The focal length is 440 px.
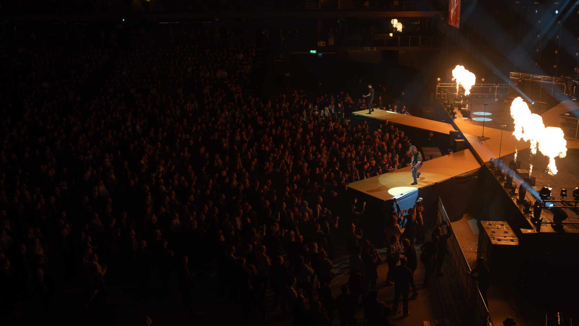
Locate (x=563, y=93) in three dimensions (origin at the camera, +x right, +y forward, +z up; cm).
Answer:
(1206, 1914, 303)

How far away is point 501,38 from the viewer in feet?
84.6

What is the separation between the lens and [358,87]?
24538 mm

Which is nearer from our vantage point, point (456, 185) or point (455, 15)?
point (456, 185)

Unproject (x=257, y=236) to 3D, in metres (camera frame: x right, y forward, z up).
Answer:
(-0.59, 8.26, -1.35)

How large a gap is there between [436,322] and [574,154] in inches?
355

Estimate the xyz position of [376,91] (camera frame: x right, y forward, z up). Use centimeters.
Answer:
(470, 2389, 385)

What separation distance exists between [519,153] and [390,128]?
415 centimetres

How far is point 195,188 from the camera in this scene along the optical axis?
10.6 metres

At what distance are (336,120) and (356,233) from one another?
23.0 feet

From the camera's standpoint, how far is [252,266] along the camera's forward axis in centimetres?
742

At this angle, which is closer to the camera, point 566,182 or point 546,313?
point 546,313

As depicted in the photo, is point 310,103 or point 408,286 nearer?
point 408,286

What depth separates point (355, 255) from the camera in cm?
772

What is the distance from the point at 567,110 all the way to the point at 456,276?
39.9ft

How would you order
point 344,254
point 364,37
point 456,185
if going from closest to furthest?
point 344,254 → point 456,185 → point 364,37

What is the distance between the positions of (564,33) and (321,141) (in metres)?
17.0

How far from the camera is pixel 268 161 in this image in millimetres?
12040

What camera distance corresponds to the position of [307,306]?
823 cm

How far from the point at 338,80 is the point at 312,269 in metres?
18.5

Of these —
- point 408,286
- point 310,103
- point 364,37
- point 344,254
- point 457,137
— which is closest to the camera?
point 408,286

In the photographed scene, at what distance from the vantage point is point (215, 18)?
89.6ft

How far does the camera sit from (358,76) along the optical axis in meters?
25.0
